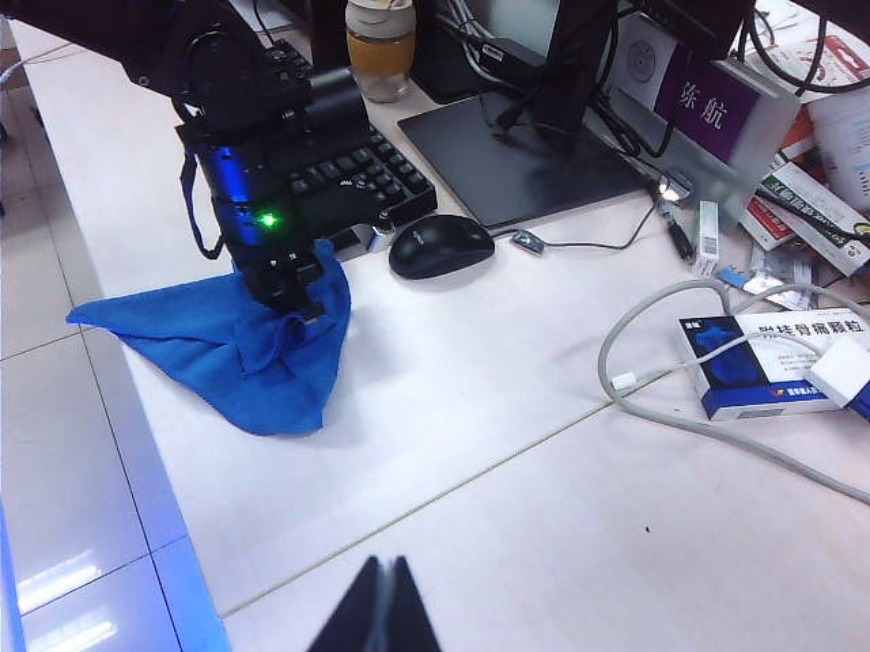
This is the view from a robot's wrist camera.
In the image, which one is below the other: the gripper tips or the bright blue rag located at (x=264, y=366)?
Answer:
The gripper tips
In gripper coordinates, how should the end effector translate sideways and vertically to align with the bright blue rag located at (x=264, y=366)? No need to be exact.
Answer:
Left 15 centimeters, then down 22 centimeters
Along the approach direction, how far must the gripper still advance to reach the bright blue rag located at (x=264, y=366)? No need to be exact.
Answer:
35 centimeters
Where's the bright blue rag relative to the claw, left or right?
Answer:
Left
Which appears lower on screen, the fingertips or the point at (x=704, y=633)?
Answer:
The point at (x=704, y=633)
